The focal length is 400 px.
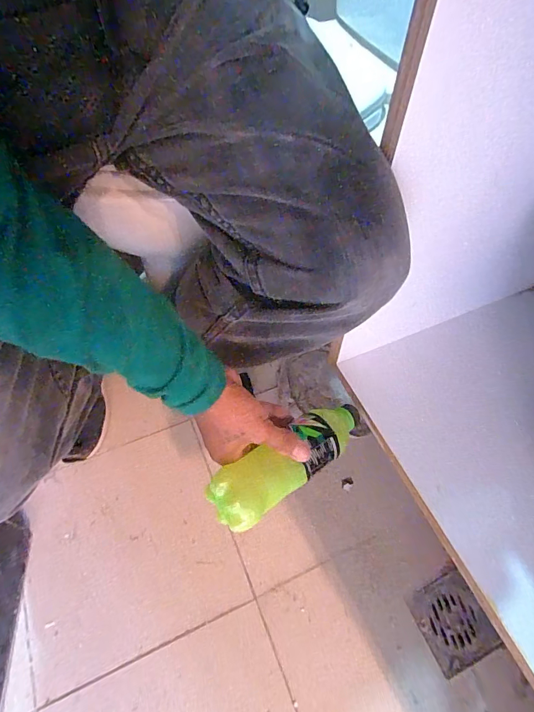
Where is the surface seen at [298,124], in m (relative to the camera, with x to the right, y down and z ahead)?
(0.022, -0.163, 0.281)

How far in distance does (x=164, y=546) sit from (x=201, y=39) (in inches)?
24.51

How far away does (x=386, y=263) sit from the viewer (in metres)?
0.293

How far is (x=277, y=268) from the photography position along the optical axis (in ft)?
1.019

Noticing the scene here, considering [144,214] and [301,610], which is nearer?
[144,214]

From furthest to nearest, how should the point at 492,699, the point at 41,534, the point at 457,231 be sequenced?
the point at 457,231 > the point at 41,534 > the point at 492,699

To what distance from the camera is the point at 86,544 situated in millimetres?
604

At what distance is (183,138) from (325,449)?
0.338m

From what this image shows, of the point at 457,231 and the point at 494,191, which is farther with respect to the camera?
the point at 457,231

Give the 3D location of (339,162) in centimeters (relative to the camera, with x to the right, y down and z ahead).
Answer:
(5.1, -13.5, 27.8)

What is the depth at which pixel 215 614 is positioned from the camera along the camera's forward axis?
22.14 inches

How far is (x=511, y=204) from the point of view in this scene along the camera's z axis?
2.130 feet

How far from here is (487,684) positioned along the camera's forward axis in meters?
0.512

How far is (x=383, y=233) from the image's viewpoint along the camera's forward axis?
11.21 inches

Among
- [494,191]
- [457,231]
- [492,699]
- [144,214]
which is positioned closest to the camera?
[144,214]

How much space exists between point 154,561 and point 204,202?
20.75 inches

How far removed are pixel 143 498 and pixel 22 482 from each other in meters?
0.353

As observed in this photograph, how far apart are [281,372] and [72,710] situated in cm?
55.7

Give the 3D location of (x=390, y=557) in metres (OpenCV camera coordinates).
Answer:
(0.188, 0.305, 0.603)

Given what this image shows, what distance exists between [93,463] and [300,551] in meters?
0.361

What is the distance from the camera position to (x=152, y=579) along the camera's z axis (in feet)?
1.923

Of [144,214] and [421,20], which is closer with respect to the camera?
[421,20]

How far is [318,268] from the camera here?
0.960 ft
